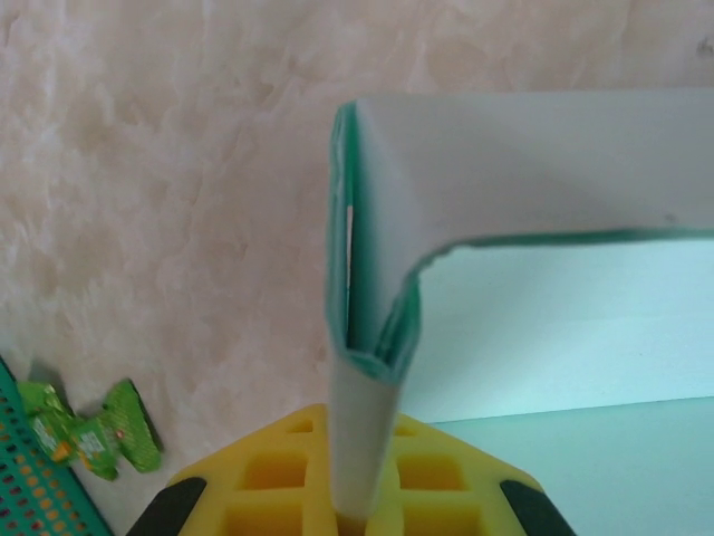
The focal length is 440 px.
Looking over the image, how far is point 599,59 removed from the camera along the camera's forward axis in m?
0.17

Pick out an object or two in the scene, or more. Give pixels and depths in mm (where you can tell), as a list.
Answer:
- box (536, 336)
- packet (95, 433): 324 mm
- basket (28, 491): 343 mm

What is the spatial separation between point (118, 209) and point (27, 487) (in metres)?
0.24

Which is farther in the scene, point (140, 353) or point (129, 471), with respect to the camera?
point (129, 471)

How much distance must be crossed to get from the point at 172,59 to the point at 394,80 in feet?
0.45

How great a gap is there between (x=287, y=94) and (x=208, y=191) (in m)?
0.07

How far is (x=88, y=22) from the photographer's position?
0.27 m

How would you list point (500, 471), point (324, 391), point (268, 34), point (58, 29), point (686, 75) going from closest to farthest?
point (500, 471)
point (686, 75)
point (268, 34)
point (324, 391)
point (58, 29)

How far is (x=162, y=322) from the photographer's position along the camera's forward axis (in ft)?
0.97

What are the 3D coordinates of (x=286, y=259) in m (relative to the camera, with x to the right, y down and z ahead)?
(-0.035, -0.007, 0.244)

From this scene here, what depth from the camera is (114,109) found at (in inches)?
10.85

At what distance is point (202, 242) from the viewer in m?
0.27

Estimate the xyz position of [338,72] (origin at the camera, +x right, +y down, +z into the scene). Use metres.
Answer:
(-0.005, -0.095, 0.209)

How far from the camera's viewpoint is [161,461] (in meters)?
0.33

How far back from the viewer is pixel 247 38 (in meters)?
0.23

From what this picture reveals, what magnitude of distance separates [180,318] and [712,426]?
0.27 metres

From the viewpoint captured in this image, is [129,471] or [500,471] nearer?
[500,471]

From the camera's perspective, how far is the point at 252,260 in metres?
0.25
